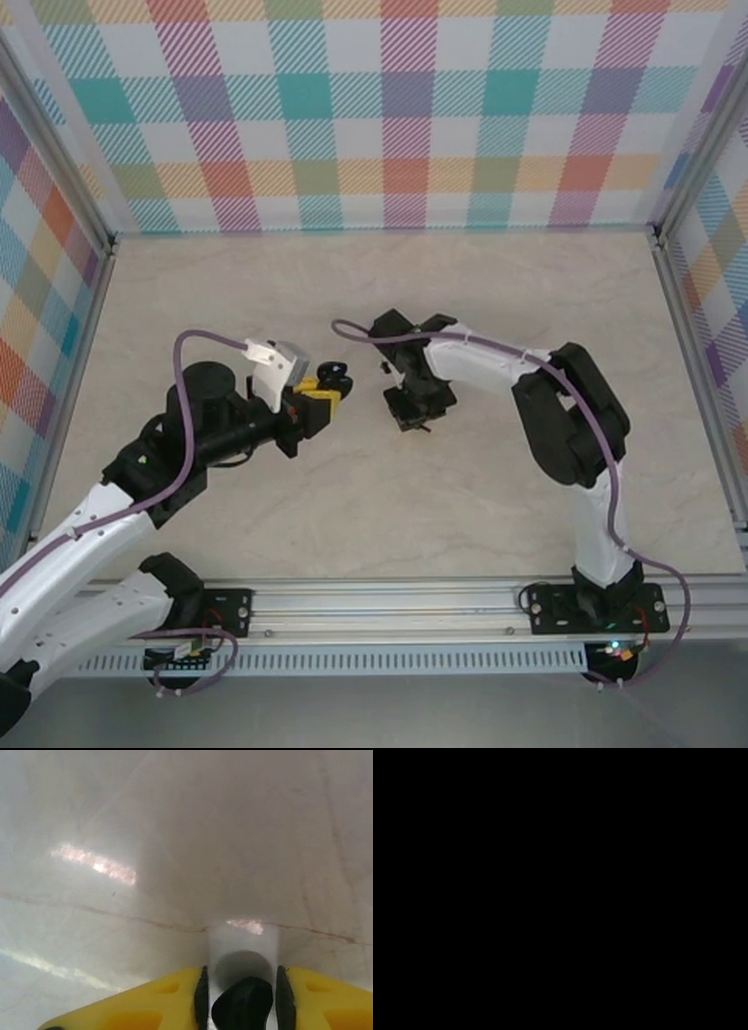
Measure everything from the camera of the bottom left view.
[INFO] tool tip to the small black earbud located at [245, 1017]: 0.7 cm
